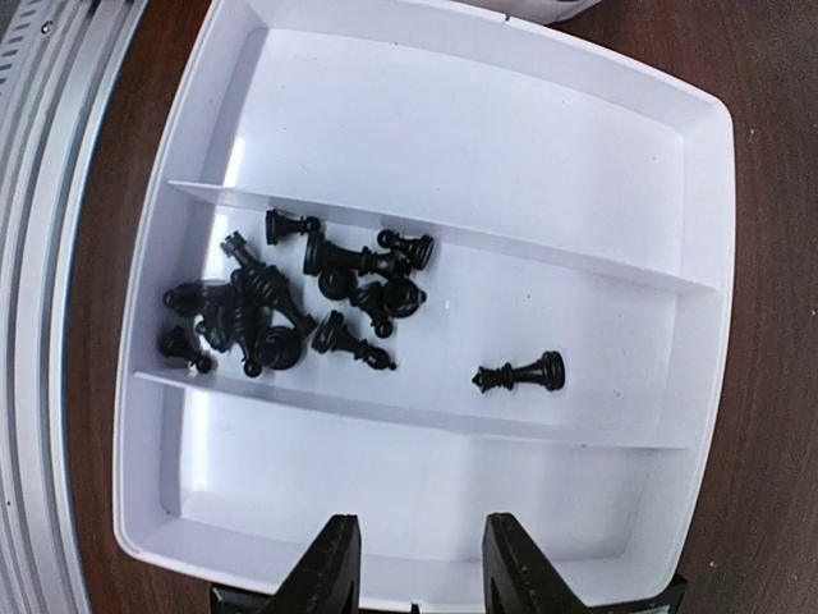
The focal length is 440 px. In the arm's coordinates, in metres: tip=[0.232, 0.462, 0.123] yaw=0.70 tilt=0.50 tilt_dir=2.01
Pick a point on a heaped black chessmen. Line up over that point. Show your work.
Heaped black chessmen: pixel (174, 344)
Going straight down, the gripper lands at: (390, 438)
Offset right in the image ≈ -0.097 m
Offset up in the image ≈ 0.044 m
Image right, in the arm's axes = (cos(yaw), sin(yaw)) = (cos(0.70), sin(0.70)) = (0.765, 0.644)
Image up, in the arm's axes = (-sin(yaw), cos(yaw)) = (-0.644, 0.765)
Move = offset right * image right + offset up * image up = -0.097 * (0.765, 0.644) + 0.044 * (-0.644, 0.765) = (-0.103, -0.029) m
Goal = tip + move = (0.232, 0.462) + (-0.103, -0.029) = (0.129, 0.433) m
Distance to move = sqrt((-0.103)^2 + (-0.029)^2) = 0.107 m
Lined up before moving (within 0.02 m)? 0.107 >= 0.02, so no
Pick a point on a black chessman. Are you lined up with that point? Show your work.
Black chessman: pixel (546, 371)
Going straight down, the gripper lands at: (390, 438)
Offset right in the image ≈ 0.069 m
Offset up in the image ≈ 0.029 m
Image right, in the arm's axes = (cos(yaw), sin(yaw)) = (cos(0.70), sin(0.70)) = (0.765, 0.644)
Image up, in the arm's axes = (-sin(yaw), cos(yaw)) = (-0.644, 0.765)
Move = offset right * image right + offset up * image up = 0.069 * (0.765, 0.644) + 0.029 * (-0.644, 0.765) = (0.034, 0.067) m
Goal = tip + move = (0.232, 0.462) + (0.034, 0.067) = (0.266, 0.529) m
Distance to move = sqrt(0.034^2 + 0.067^2) = 0.075 m
Lined up (within 0.02 m)? 0.075 >= 0.02, so no
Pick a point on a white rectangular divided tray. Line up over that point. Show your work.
White rectangular divided tray: pixel (566, 172)
Going straight down, the gripper lands at: (390, 438)
Offset right in the image ≈ 0.091 m
Offset up in the image ≈ 0.128 m
Image right, in the arm's axes = (cos(yaw), sin(yaw)) = (cos(0.70), sin(0.70)) = (0.765, 0.644)
Image up, in the arm's axes = (-sin(yaw), cos(yaw)) = (-0.644, 0.765)
Move = offset right * image right + offset up * image up = 0.091 * (0.765, 0.644) + 0.128 * (-0.644, 0.765) = (-0.013, 0.157) m
Goal = tip + move = (0.232, 0.462) + (-0.013, 0.157) = (0.219, 0.619) m
Distance to move = sqrt((-0.013)^2 + 0.157^2) = 0.158 m
Lined up before moving (within 0.02 m)? 0.158 >= 0.02, so no
